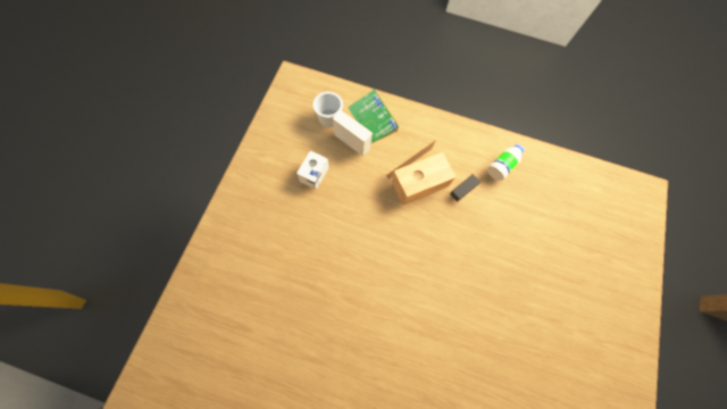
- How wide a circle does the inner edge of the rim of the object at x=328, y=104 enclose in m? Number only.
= 0.07
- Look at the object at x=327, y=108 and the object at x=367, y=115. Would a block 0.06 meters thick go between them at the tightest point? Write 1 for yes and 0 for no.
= 0
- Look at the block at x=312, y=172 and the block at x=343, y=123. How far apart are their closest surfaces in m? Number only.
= 0.09
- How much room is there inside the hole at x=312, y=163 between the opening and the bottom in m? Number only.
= 0.02
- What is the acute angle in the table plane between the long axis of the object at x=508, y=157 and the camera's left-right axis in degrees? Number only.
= 45
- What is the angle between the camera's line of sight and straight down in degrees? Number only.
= 19
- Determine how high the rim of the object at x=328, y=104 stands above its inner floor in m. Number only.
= 0.06
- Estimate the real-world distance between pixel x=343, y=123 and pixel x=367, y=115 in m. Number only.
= 0.12
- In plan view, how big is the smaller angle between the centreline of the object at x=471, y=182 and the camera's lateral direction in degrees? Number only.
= 39
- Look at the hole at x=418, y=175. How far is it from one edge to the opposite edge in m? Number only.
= 0.03
